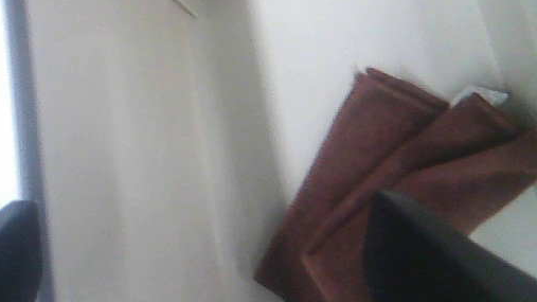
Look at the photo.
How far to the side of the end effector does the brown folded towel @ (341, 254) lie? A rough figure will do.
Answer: right 0.10 meters
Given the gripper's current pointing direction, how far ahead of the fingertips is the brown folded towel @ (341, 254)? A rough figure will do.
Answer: about 0.19 meters
